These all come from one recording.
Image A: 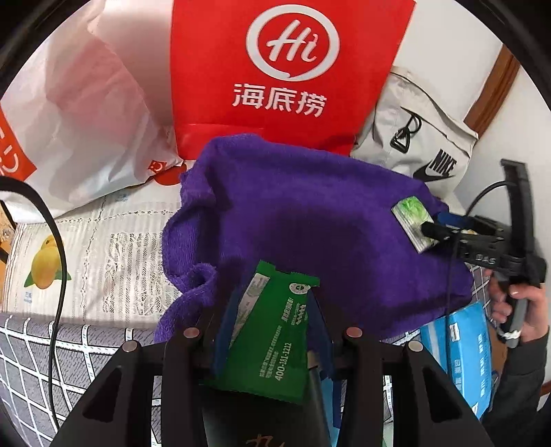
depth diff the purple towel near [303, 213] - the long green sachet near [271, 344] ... 12.4 centimetres
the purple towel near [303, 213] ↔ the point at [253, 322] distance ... 14.2 centimetres
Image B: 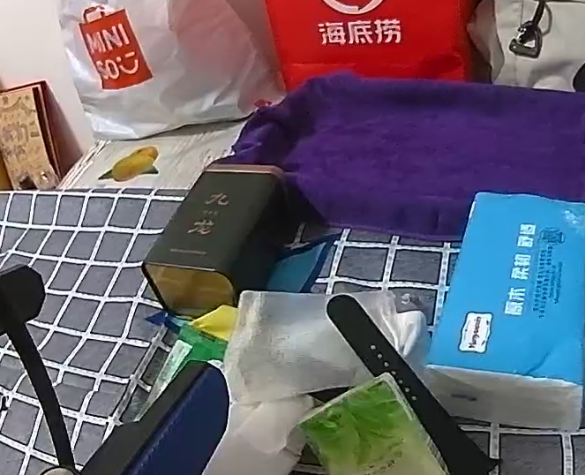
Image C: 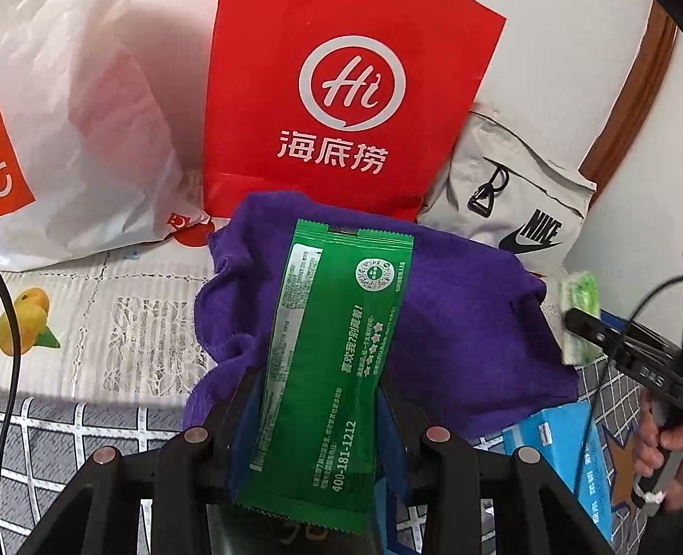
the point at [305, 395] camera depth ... 10.0 centimetres
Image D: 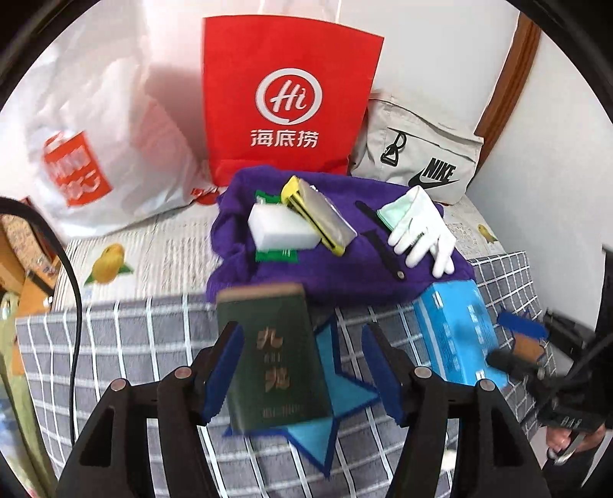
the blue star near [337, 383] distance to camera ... 22.3 centimetres
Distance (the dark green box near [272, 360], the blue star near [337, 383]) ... 9.5 centimetres
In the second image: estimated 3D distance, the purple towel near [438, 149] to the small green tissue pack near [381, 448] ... 34.2 centimetres
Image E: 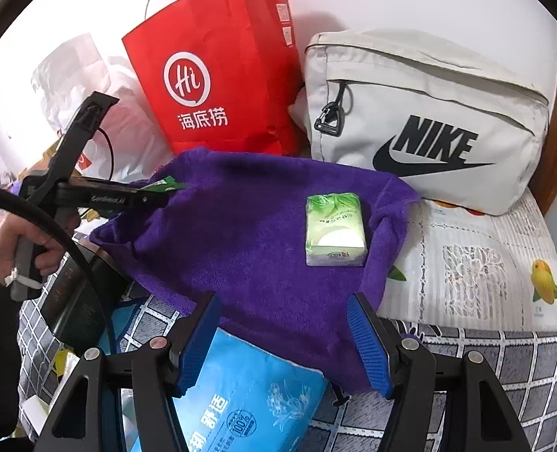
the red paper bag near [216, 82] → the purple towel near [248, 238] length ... 19.9 centimetres
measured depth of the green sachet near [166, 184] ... 26.8 centimetres
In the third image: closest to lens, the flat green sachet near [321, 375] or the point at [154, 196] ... the flat green sachet near [321, 375]
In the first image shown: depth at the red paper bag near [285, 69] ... 15.3 centimetres
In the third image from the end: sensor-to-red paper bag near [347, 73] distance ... 20.9 centimetres
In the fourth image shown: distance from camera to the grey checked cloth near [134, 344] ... 19.1 centimetres
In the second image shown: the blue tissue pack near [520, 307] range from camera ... 28.8 centimetres
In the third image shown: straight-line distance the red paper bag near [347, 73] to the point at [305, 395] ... 22.7 centimetres
